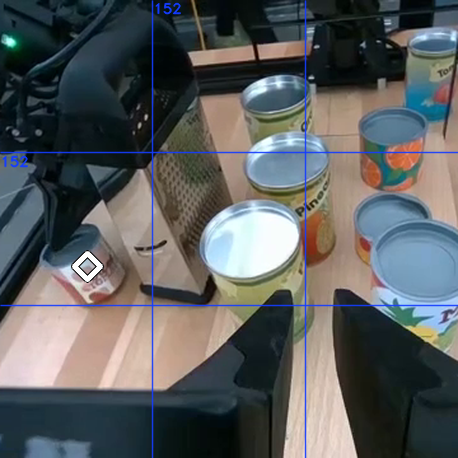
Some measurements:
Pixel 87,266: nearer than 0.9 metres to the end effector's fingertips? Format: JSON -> {"estimate": true}
